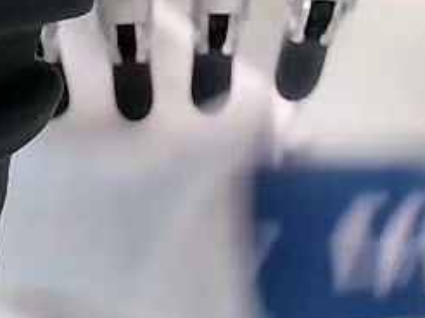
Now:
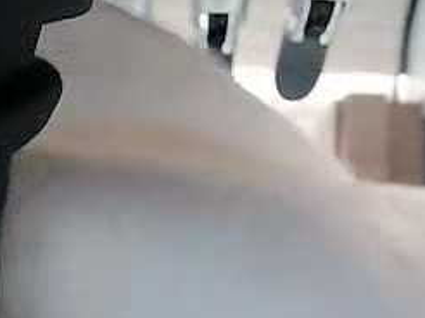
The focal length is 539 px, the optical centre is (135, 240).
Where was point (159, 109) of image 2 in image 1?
out of view
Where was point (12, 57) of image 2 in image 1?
on the gripper
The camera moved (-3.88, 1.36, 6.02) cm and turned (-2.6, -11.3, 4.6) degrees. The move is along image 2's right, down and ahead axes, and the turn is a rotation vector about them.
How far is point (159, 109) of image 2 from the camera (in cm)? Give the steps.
Same point in image 1: out of view, so can't triangulate
Depth by eye ≈ 11.2 cm
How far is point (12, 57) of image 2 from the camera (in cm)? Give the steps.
Same point in image 1: it moves with the camera, so can't triangulate
Depth by eye ≈ 6.7 cm
